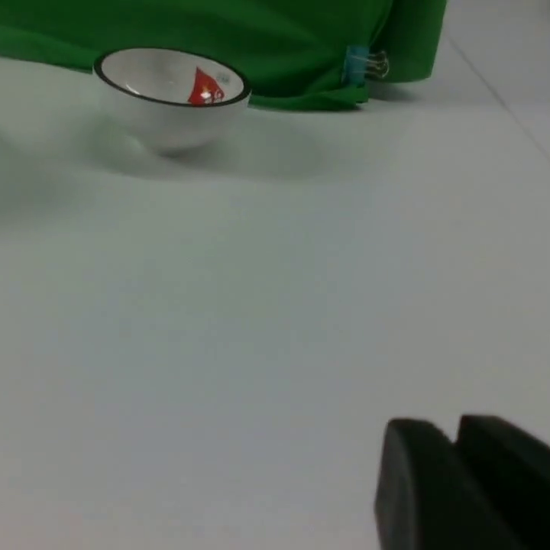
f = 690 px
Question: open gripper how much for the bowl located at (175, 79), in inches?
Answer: Roughly 3.9 inches.

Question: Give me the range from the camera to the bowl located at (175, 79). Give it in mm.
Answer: Roughly 546 millimetres.

